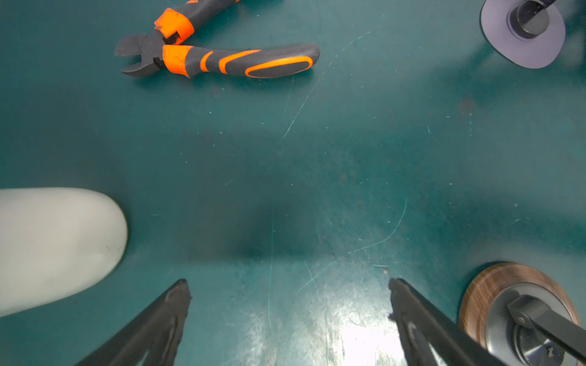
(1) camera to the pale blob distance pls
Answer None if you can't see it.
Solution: It's 0.103m away.
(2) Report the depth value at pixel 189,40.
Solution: It's 0.175m away.
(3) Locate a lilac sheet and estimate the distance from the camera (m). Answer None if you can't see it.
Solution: None
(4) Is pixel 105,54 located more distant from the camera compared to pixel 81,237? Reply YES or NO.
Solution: YES.
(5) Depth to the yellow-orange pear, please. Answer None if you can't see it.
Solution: None
